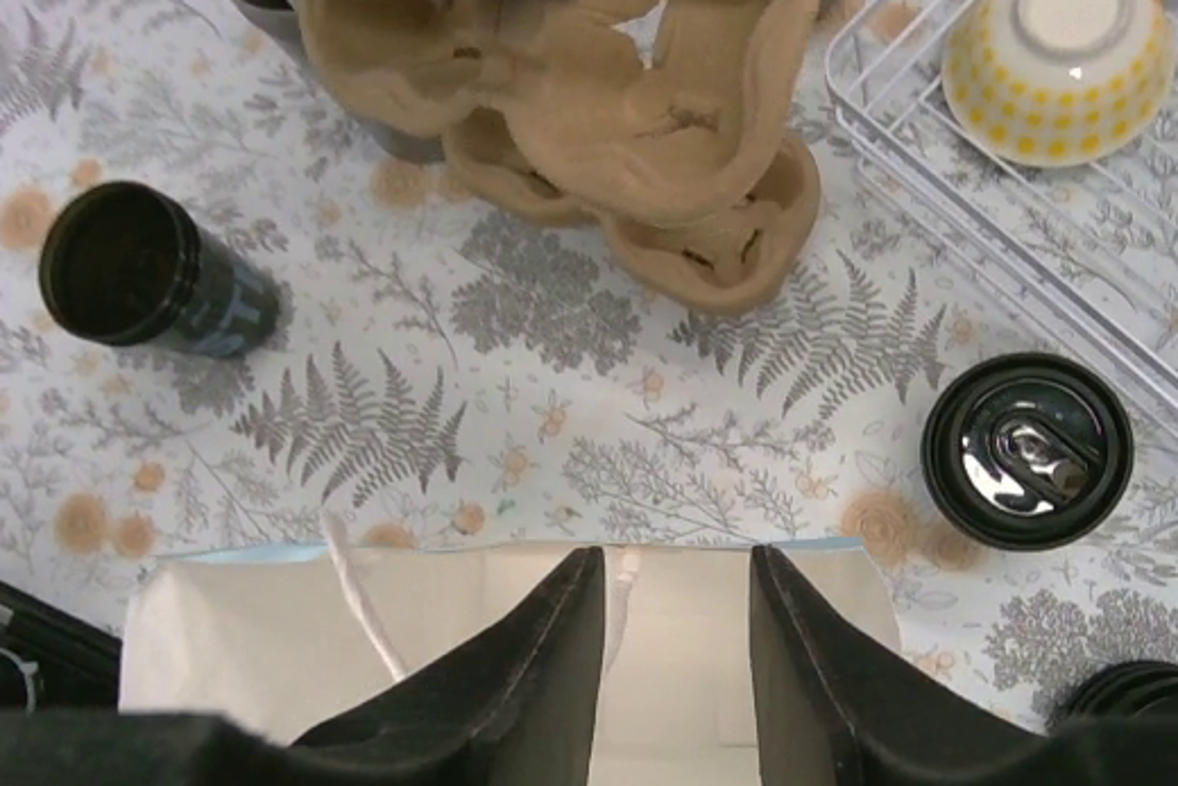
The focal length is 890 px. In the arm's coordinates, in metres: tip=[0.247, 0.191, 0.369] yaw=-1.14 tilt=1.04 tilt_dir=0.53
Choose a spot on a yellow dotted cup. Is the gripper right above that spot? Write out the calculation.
Yellow dotted cup: at (1061, 60)
Where the gripper would land: (736, 580)
Error right in the picture ≈ 0.145 m
Error up in the picture ≈ 0.259 m
Picture right, in the arm's axes = (cos(yaw), sin(yaw)) = (cos(-1.14), sin(-1.14)) = (0.418, -0.909)
Picture up, in the arm's axes = (-sin(yaw), cos(yaw)) = (0.909, 0.418)
Move = error right × picture right + error up × picture up = 0.145 × (0.418, -0.909) + 0.259 × (0.909, 0.418) = (0.296, -0.024) m
Goal = tip + move = (0.247, 0.191) + (0.296, -0.024) = (0.543, 0.167) m
Length of the move = √(0.296² + (-0.024)²) = 0.297 m
Lined up (within 0.02 m)? 0.297 ≥ 0.02, so no
